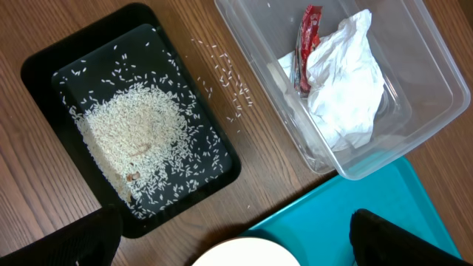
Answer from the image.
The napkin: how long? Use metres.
Best guess, 0.164 metres.
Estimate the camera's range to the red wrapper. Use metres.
I'd say 0.341 metres.
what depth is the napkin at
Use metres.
I'd say 0.327 metres.
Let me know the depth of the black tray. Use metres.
It's roughly 0.318 metres from the lens.
